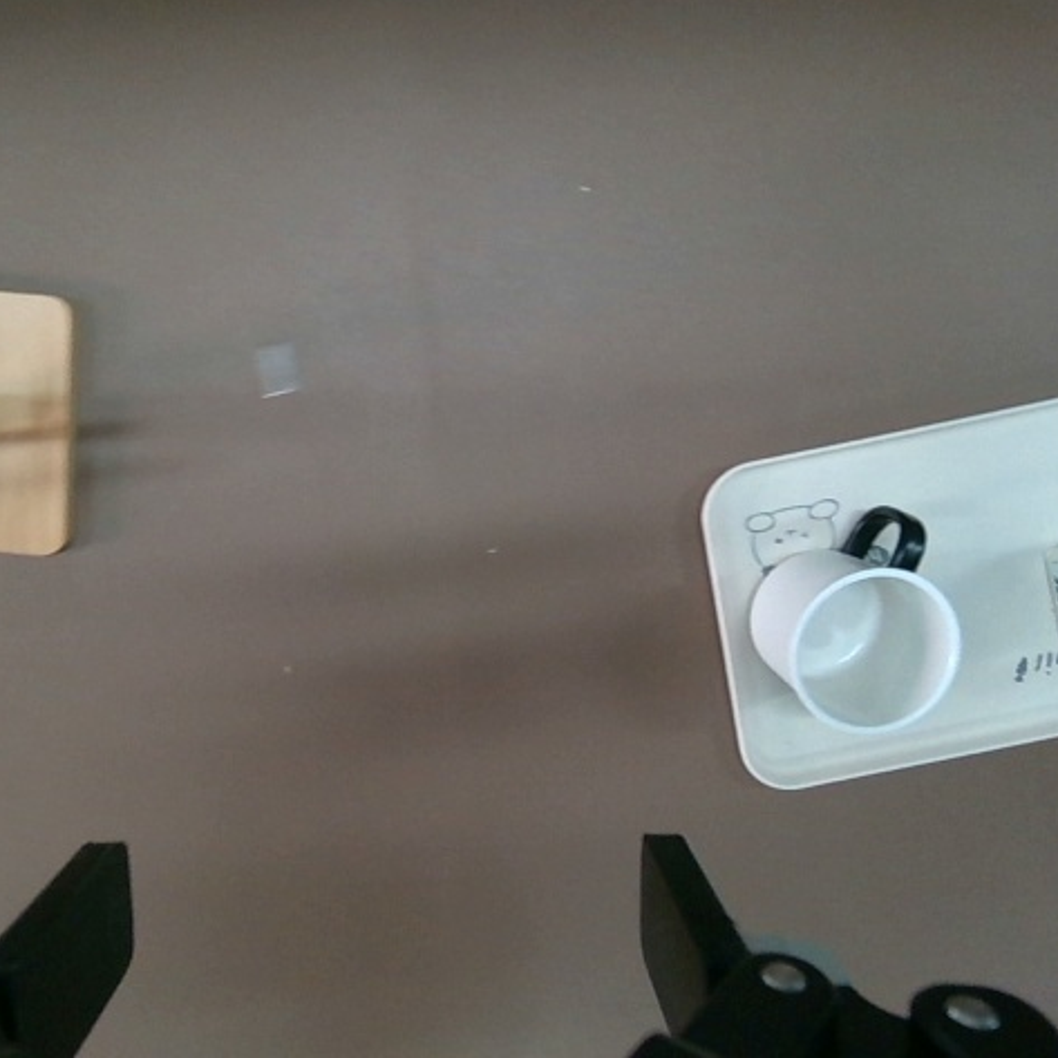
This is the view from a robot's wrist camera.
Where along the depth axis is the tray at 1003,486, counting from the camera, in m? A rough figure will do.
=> It's roughly 0.55m from the lens.
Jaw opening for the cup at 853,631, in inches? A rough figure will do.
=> Maybe 4in.
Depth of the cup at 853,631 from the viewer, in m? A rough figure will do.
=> The depth is 0.56m.
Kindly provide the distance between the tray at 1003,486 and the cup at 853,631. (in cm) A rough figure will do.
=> The distance is about 13cm.
